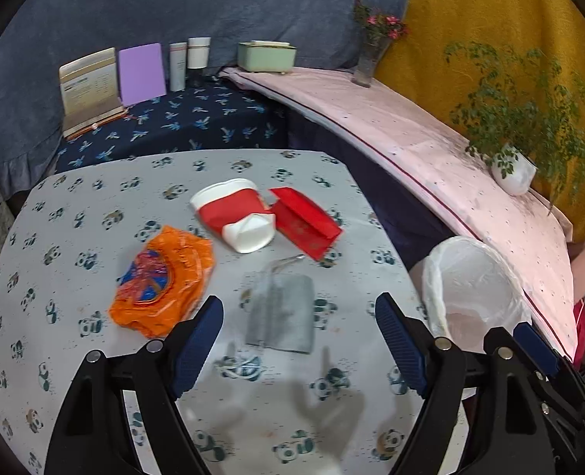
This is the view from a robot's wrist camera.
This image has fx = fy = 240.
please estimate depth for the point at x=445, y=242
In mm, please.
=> 298 millimetres, roughly.
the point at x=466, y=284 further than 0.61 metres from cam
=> No.
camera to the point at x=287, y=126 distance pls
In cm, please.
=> The point at x=287, y=126 sits about 75.3 centimetres away.
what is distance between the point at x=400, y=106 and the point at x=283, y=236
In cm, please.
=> Straight line: 85.2 centimetres.
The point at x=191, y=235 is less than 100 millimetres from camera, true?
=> No.
